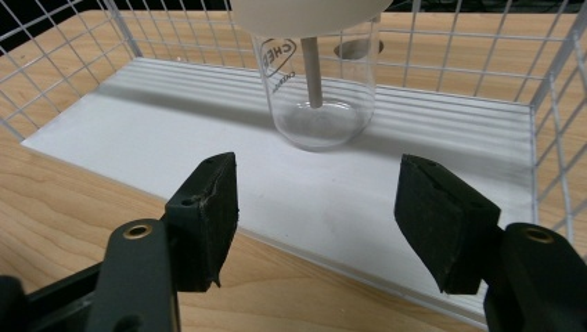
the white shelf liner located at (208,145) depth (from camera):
22.8 cm
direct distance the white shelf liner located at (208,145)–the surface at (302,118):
8.6 cm
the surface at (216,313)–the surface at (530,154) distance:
20.3 cm
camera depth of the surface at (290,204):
18.1 cm
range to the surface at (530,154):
17.8 cm
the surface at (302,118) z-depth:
17.9 cm
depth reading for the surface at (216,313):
16.2 cm
